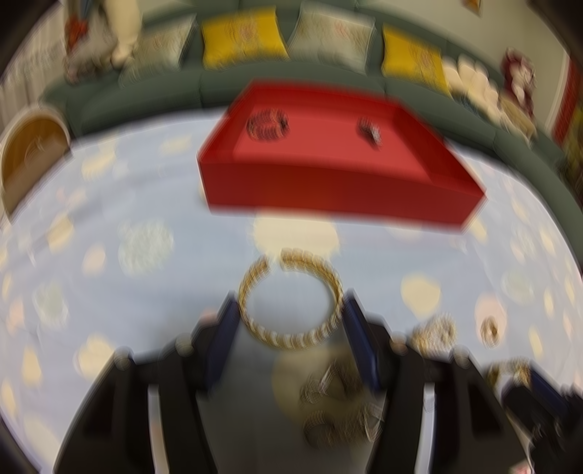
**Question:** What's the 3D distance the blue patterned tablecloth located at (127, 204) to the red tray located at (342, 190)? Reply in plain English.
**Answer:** I'd say 19.5 cm.

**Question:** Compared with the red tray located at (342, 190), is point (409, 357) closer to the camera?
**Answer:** yep

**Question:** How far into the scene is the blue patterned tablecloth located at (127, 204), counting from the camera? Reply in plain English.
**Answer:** 17.2 cm or so.

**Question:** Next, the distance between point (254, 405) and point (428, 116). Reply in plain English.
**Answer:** About 101.9 cm apart.

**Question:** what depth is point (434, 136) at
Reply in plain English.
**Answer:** It's about 21.5 cm away.

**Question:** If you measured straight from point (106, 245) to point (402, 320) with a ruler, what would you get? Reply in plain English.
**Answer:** 23.3 cm

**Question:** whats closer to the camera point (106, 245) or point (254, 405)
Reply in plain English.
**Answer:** Point (254, 405) is closer to the camera.

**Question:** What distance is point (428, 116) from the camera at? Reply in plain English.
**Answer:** It's about 68.5 cm away.

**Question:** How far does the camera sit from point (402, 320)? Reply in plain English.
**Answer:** I'd estimate 12.6 cm.

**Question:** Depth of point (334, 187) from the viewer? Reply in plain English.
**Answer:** Looks like 15.2 cm.

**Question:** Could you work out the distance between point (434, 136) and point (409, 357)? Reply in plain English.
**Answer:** Close to 26.4 cm.

